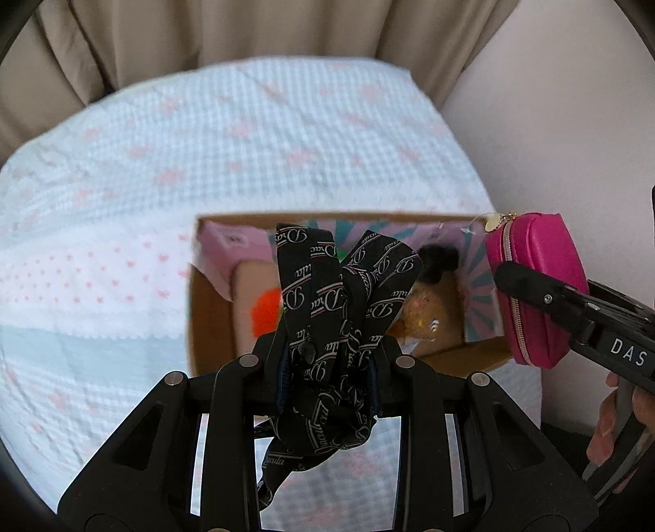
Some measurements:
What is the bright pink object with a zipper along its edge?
It is a small zippered pouch.
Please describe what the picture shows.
A black gripper holds a dark patterned piece of fabric over an open cardboard box on a pastel patterned bed cover, while a second gripper on the right holds a small pink item.
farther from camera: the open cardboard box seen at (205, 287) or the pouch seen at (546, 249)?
The open cardboard box
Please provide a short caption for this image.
Gripper holding fabric above a box
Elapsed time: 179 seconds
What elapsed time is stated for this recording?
The stated elapsed time is 179 seconds.
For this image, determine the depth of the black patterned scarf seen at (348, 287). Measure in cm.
9.4 cm
